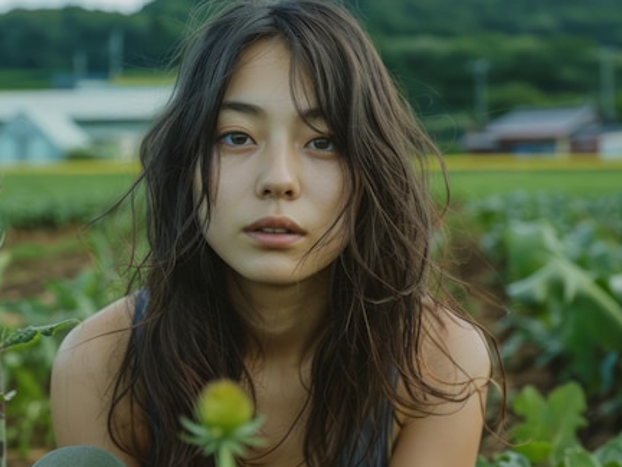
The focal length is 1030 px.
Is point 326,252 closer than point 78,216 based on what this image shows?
Yes

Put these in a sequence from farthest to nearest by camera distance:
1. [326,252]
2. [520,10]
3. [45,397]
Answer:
1. [520,10]
2. [45,397]
3. [326,252]

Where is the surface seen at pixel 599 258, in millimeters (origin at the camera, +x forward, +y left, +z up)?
(3862, -1069, -93)

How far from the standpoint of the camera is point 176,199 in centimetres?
154

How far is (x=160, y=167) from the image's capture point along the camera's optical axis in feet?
5.09

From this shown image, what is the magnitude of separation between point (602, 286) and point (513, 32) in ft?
222

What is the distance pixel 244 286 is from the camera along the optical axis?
156 cm

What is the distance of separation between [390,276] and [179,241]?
0.32 m

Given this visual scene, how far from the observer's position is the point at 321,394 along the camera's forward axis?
1575mm

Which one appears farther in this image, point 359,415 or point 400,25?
point 400,25

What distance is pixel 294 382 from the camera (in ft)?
5.33

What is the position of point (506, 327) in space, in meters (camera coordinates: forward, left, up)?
(4.88, -0.92, -0.44)

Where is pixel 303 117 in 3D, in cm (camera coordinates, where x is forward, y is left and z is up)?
(133, 1, 15)

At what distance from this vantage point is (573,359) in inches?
145

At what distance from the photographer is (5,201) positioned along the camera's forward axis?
15298mm

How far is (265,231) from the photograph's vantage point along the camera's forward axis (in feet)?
4.17

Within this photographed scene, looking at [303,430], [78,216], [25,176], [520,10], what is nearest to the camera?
[303,430]

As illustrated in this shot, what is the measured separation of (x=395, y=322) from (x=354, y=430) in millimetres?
174

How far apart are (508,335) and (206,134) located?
3787 millimetres

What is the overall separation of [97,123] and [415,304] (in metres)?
66.5

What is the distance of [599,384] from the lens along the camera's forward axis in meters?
3.37

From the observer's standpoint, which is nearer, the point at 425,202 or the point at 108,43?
the point at 425,202

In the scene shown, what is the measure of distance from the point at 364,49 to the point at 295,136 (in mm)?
266
